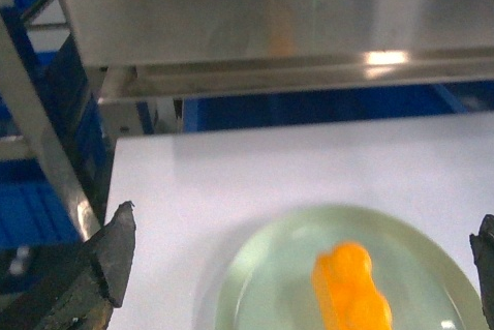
### What's the distance from my viewpoint to the metal frame post, in cm? Roughly is fine. Return JSON.
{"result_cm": 44}

### What's the horizontal offset of the metal frame post from the tool tip in this view, in cm? Roughly is fine. Return JSON. Use signs: + is right.
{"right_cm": -28}

### how much do we shift the wrist sideways to center the fingers on the yellow block
[cm] Roughly is fine. Return JSON. Use signs: + is right.
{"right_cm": 4}

### To have my jaws aim straight at the green plate, which way in my camera view: up or down? Return JSON.
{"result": "down"}

